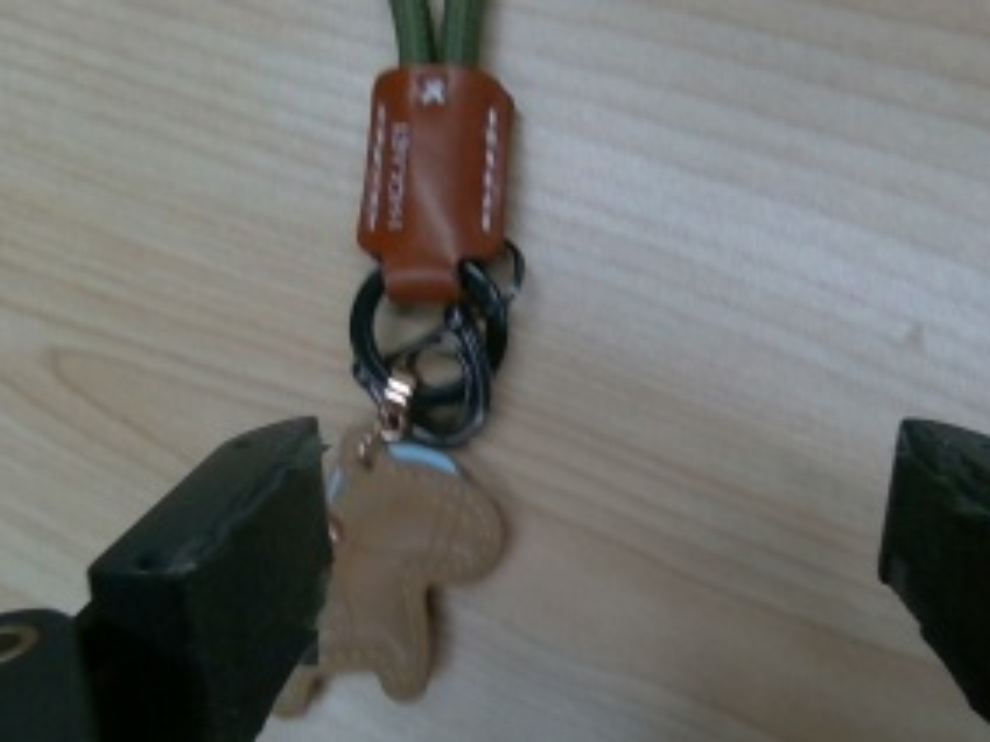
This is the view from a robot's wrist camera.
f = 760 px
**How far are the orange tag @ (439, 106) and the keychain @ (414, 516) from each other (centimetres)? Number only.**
7.0

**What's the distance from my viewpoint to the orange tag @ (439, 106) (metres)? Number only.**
0.127

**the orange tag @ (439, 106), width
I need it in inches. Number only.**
0.9

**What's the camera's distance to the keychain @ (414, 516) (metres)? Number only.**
0.135

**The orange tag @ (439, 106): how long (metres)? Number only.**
0.040

